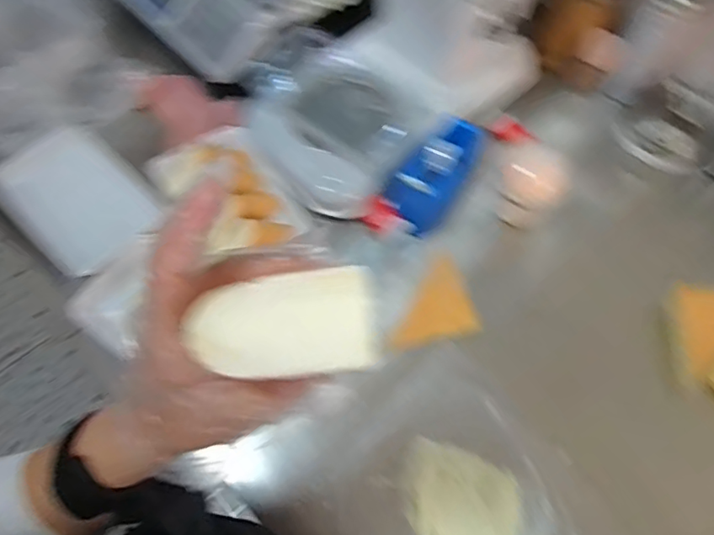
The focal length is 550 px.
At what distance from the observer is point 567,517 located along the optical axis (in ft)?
1.849

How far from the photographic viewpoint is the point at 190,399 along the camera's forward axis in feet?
0.827

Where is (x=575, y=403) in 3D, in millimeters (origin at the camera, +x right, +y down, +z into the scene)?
(248, 154, 627)

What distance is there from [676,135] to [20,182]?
0.865m

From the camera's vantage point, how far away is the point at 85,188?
0.725 metres

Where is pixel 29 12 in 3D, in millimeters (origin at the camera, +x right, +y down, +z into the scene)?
(-415, -323, 699)

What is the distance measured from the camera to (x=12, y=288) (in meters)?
1.428

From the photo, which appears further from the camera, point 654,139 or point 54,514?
point 654,139

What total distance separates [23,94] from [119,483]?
59.3cm

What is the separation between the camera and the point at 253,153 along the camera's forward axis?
73.8 cm

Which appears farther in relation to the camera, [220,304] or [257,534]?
[257,534]

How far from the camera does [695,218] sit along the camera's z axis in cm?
82.0

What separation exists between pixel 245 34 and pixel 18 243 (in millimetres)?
1070

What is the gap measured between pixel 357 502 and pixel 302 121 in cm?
46.0

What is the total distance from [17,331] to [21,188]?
0.879 m

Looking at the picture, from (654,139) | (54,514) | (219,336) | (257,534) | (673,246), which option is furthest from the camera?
(673,246)

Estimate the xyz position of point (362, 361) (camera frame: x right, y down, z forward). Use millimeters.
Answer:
(2, 39, 228)

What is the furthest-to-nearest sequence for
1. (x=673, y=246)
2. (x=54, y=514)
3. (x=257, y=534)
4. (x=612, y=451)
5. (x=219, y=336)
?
(x=673, y=246)
(x=612, y=451)
(x=257, y=534)
(x=54, y=514)
(x=219, y=336)

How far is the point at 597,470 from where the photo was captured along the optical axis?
59.2cm

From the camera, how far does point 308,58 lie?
760 millimetres

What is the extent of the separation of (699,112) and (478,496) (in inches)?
22.72

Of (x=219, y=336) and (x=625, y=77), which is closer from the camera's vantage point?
(x=219, y=336)

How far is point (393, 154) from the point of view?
2.237ft
